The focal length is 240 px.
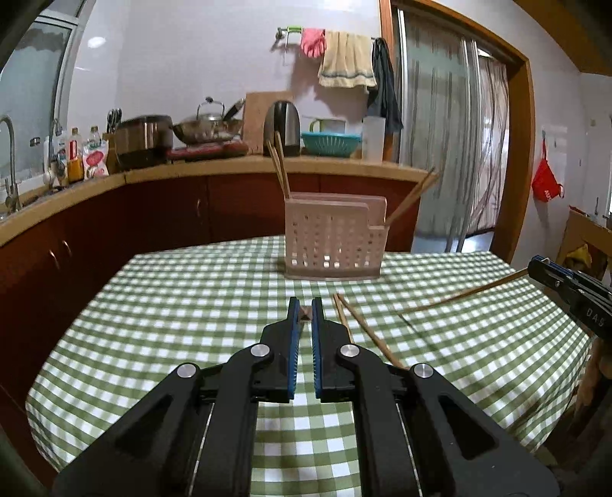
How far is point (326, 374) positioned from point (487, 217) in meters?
2.39

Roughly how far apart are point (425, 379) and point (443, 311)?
1.140 ft

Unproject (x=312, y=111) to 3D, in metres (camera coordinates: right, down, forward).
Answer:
(0.037, -0.727, 1.116)

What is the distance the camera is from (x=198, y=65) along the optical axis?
94.1 centimetres

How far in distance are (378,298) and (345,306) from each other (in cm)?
6.5

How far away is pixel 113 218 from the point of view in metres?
0.62

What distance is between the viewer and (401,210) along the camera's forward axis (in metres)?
0.37

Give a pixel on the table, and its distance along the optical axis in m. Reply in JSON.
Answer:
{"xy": [172, 306], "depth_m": 0.332}

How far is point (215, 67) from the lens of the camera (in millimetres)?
963

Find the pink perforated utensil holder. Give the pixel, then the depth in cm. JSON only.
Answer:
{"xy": [332, 244], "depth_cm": 40.0}

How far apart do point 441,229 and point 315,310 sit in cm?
192.5

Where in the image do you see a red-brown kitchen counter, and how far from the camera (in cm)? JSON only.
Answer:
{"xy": [214, 172], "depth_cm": 67.8}

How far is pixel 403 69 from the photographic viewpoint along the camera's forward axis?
1.07 meters

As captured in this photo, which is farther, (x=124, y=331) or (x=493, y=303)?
(x=493, y=303)

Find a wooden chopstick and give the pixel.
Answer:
(305, 313)

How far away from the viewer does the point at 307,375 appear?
238mm

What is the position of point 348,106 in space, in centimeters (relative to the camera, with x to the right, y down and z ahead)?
(23.6, -76.7, 110.9)

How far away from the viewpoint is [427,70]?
1200 mm

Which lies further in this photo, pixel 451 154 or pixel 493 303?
pixel 451 154

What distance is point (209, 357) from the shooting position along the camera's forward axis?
0.25m

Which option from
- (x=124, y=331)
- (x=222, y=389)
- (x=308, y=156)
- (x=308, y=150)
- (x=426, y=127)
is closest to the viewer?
(x=222, y=389)
